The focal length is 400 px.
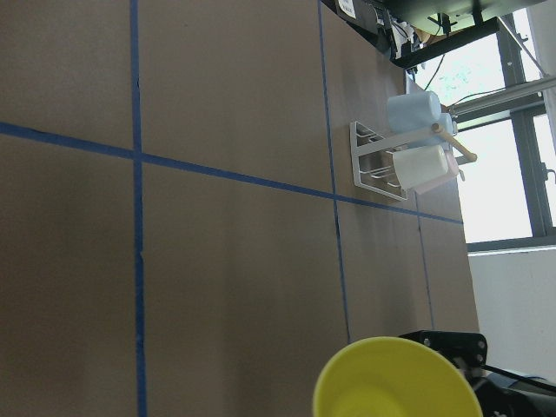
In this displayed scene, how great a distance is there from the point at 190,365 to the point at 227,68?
1.260ft

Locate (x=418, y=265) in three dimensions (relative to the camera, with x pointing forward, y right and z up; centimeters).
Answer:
(97.0, 33.6, -13.1)

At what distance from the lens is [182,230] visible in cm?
45.6

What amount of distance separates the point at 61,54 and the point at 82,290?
222 millimetres

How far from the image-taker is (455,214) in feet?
4.156

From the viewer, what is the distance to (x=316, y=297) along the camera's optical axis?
2.073 ft

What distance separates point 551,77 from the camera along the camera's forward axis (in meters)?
1.222

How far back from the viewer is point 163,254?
431 millimetres

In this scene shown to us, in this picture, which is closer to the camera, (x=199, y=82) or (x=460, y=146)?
(x=199, y=82)

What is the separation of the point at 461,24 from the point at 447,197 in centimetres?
51.6

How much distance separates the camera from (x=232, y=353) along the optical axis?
482 mm

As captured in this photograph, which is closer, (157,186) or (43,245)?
(43,245)

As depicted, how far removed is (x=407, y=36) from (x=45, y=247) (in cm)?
145.0

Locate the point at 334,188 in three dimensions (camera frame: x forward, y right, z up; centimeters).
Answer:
(72.7, 10.2, 4.0)

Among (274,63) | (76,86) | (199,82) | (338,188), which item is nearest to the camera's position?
(76,86)

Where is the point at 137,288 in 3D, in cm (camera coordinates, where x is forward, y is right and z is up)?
(40.2, -14.0, -7.8)

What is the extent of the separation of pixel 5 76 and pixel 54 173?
89 millimetres

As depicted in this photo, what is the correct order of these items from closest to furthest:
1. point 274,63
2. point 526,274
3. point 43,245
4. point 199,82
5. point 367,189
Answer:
1. point 43,245
2. point 199,82
3. point 274,63
4. point 367,189
5. point 526,274

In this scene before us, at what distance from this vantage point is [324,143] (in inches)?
28.61

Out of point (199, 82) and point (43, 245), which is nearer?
point (43, 245)

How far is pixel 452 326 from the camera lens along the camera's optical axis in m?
1.076

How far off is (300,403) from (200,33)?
517mm

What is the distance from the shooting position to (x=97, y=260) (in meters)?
0.376
